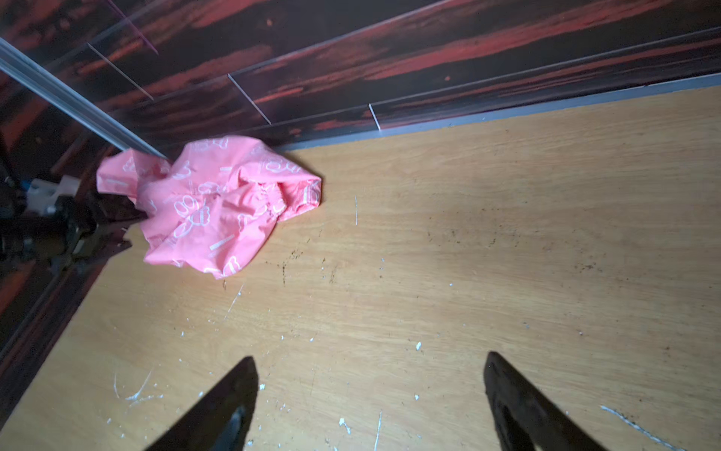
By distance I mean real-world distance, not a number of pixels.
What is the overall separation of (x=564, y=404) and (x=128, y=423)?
1.822 feet

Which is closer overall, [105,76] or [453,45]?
[453,45]

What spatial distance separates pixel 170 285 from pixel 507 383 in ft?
1.877

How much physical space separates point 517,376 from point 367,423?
23.9cm

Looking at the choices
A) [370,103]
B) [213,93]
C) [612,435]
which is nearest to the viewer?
[612,435]

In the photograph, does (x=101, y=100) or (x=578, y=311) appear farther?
(x=101, y=100)

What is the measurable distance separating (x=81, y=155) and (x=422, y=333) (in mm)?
848

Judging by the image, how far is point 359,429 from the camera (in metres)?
0.263

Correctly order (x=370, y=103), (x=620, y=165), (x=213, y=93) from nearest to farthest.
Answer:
(x=620, y=165)
(x=370, y=103)
(x=213, y=93)

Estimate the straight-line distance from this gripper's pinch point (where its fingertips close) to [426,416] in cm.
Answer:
20.7

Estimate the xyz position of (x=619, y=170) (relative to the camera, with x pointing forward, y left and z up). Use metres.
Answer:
(0.288, -0.294, 0.057)

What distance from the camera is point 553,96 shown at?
36.0 cm

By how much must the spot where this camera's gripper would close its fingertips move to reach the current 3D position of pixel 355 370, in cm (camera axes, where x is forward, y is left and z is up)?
(19.5, 0.8, -10.6)

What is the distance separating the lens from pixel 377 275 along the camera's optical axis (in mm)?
335

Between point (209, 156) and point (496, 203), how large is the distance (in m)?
0.512

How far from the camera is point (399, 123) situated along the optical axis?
447 millimetres

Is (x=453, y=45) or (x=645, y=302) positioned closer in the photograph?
(x=645, y=302)

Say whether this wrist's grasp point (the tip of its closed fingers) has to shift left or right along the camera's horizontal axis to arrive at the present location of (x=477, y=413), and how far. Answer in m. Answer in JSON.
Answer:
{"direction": "right", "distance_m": 0.107}

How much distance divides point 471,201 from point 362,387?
0.821 feet

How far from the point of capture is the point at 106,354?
454mm

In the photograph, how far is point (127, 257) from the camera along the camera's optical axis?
0.574m

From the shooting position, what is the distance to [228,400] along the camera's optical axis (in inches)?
2.96

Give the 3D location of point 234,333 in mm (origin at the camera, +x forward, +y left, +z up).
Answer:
(372, 188, -151)

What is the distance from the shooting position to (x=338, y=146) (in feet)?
1.587

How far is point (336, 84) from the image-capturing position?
41.3cm

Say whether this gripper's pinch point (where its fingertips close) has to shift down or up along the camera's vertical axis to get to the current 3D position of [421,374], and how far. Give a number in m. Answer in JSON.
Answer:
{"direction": "down", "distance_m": 0.097}

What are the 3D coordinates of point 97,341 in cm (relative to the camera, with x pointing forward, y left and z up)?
(47.9, 50.2, -20.9)
